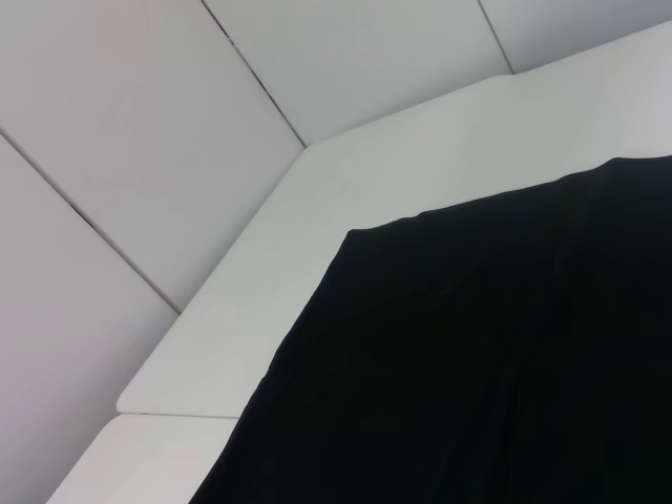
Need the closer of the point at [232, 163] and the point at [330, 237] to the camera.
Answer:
the point at [330, 237]
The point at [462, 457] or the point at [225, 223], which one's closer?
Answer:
the point at [462, 457]
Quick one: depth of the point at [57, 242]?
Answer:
roughly 81.6 centimeters
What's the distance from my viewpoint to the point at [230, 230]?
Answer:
roughly 102.2 centimeters
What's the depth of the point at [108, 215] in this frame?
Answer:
roughly 87.1 centimeters
